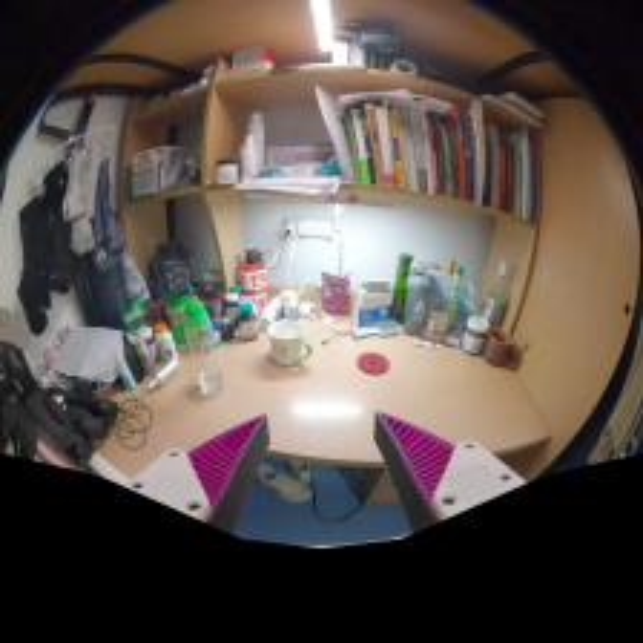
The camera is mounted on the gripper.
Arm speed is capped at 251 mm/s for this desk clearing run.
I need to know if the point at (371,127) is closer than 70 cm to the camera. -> Yes.
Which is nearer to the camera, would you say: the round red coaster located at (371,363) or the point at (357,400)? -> The point at (357,400).
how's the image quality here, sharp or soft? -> a bit soft and low-res
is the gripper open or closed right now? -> It's open, with a wide gap between the jaws.
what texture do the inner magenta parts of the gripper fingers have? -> ridged, with parallel ribs
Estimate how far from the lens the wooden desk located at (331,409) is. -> About 53.3 cm.
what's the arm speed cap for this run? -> The arm speed is capped at 251 mm/s.
